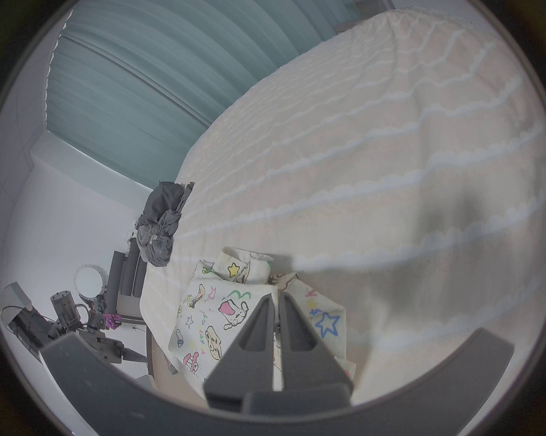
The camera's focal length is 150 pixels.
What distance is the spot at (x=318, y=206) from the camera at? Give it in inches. 7 inches
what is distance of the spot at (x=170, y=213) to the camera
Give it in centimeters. 55 centimeters
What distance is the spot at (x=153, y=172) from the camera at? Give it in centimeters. 167 centimeters
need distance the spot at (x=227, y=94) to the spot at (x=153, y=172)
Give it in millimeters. 1502 millimeters
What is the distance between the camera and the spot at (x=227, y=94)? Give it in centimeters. 103 centimeters
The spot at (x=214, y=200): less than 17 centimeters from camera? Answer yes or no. No
